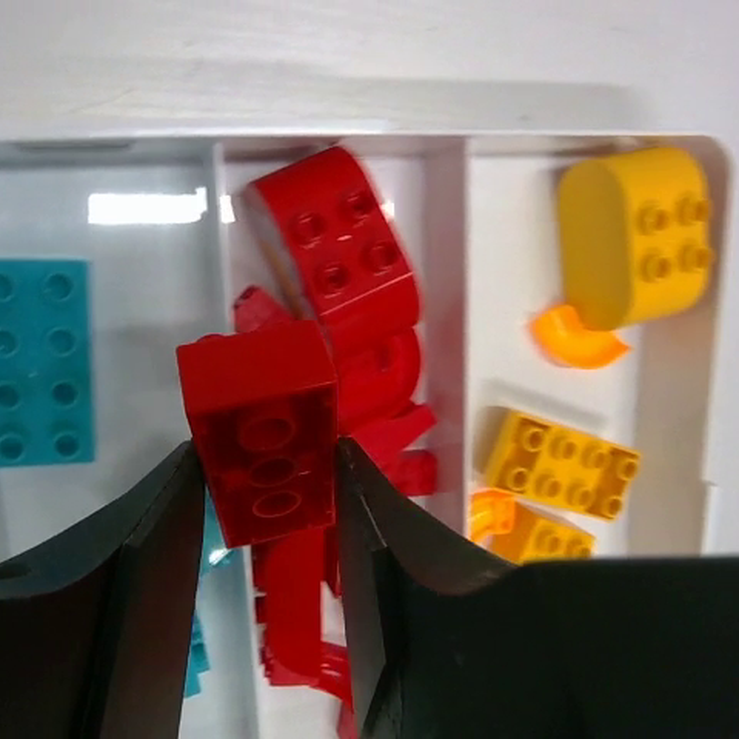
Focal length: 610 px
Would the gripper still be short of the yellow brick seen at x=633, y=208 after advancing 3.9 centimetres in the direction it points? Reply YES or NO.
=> YES
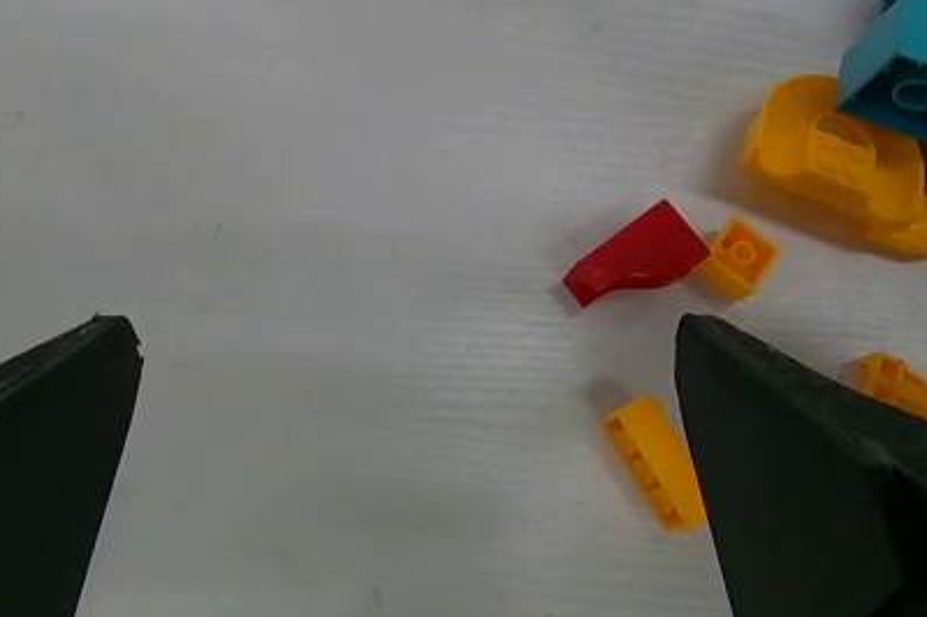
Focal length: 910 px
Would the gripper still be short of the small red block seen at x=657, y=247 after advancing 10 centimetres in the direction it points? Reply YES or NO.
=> NO
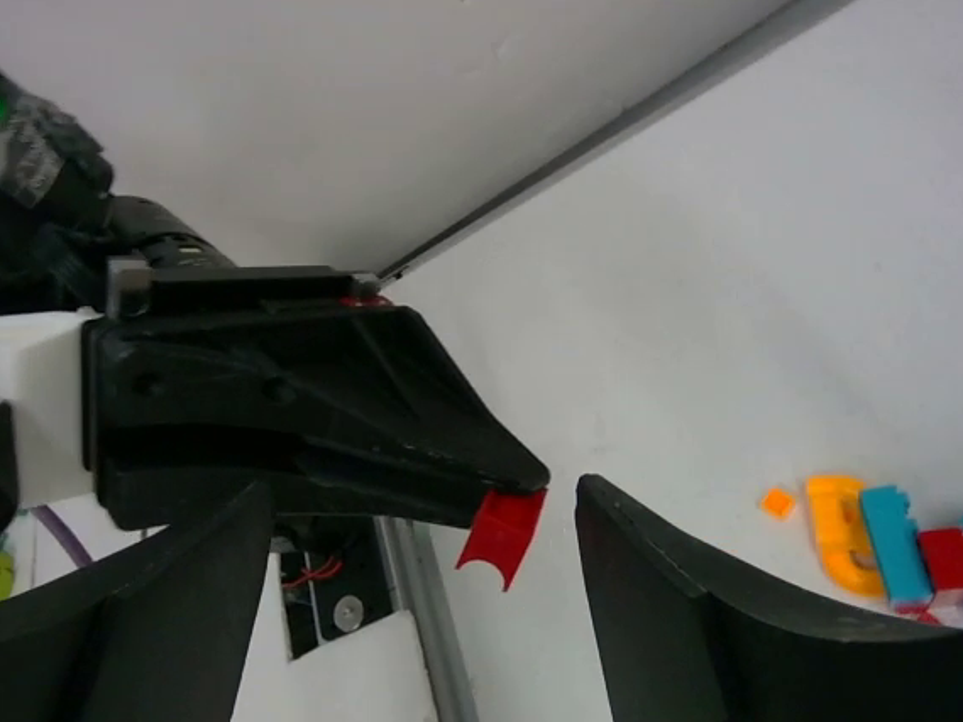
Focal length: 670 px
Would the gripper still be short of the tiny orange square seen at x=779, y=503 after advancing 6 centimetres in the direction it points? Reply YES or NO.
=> YES
